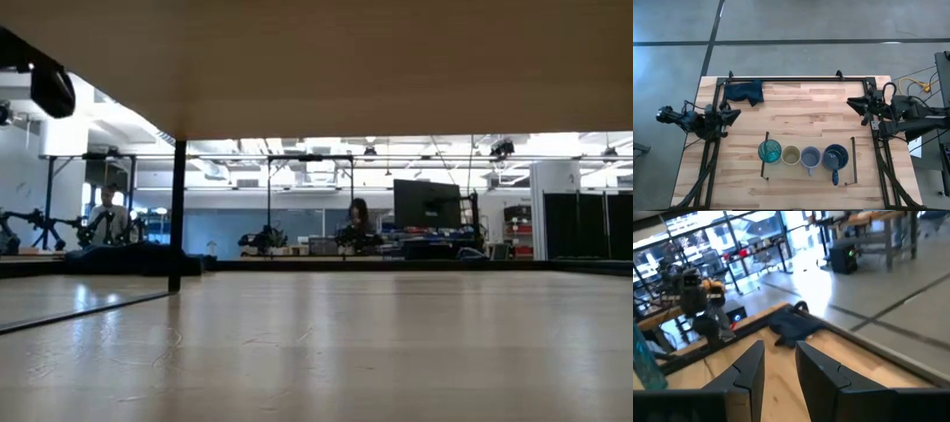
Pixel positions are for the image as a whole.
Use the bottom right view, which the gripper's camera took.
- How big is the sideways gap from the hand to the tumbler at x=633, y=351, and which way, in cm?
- Best guess: 26.1 cm to the left.
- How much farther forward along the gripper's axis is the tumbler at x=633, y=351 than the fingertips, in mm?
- 214 mm in the pointing direction.
